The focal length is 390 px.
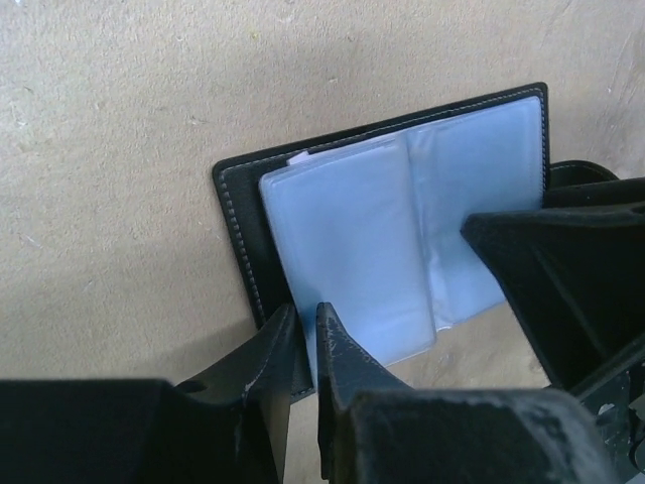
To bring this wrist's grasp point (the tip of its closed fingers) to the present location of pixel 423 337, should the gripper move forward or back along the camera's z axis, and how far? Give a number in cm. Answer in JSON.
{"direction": "forward", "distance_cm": 3.7}

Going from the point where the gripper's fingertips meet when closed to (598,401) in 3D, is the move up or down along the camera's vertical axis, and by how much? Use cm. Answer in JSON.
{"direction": "down", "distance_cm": 2.2}

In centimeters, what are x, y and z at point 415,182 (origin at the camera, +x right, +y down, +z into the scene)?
(3.6, -2.6, 16.1)

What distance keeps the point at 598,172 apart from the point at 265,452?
208 millimetres

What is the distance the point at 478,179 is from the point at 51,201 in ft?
0.53

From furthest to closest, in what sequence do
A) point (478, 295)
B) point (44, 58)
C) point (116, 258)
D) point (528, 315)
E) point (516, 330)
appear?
point (516, 330)
point (478, 295)
point (528, 315)
point (116, 258)
point (44, 58)

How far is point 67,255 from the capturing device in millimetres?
120

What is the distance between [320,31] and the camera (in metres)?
0.14

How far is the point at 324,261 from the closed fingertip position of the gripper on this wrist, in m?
0.02

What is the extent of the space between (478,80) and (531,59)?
0.03 metres

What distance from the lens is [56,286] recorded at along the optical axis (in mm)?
121

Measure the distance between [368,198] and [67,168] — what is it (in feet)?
0.33

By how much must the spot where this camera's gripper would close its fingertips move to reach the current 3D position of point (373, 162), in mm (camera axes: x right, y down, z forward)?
(26, -56, 2)

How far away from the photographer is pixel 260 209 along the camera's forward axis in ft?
0.46

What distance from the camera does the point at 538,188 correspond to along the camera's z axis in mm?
190

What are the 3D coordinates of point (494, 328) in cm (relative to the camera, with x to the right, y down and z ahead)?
(9.1, 4.5, 21.4)

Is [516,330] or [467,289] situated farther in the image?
[516,330]

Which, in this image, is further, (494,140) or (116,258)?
(494,140)

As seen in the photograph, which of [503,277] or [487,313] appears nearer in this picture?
[503,277]

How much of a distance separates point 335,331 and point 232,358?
3.1 cm

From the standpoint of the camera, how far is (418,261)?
171 mm

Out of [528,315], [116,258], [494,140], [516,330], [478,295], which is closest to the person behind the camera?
[116,258]

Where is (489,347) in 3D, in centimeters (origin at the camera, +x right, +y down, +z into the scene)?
(9.0, 5.6, 21.6)

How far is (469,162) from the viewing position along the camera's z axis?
0.17m

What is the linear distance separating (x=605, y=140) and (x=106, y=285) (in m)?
0.25

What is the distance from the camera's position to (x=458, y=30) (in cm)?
15.8

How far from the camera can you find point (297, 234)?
14.5 centimetres
